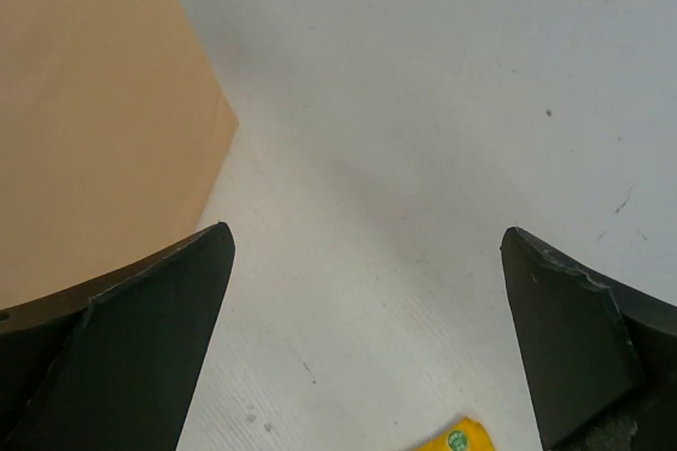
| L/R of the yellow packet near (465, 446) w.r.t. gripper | right |
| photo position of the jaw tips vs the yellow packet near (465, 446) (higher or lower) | higher |
